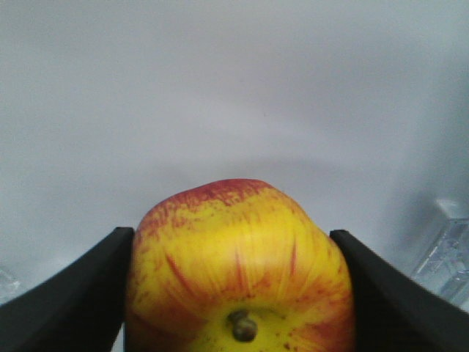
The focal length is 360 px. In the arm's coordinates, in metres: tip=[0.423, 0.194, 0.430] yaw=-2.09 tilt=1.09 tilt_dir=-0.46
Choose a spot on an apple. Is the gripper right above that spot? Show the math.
Apple: at (239, 272)
Spot straight below the gripper: (236, 255)
Offset right in the image ≈ 0.003 m
Offset up in the image ≈ -0.020 m
Image right, in the arm's axes = (cos(yaw), sin(yaw)) = (cos(-2.09), sin(-2.09)) = (-0.496, -0.868)
Image up, in the arm's axes = (-sin(yaw), cos(yaw)) = (0.868, -0.496)
Move = offset right × image right + offset up × image up = 0.003 × (-0.496, -0.868) + (-0.020) × (0.868, -0.496) = (-0.019, 0.007) m
Goal = tip + move = (0.423, 0.194) + (-0.019, 0.007) = (0.404, 0.201) m
Distance to move = √((-0.019)² + 0.007²) = 0.02025 m
Lined up (within 0.02 m)? 0.02025 ≥ 0.02, so no
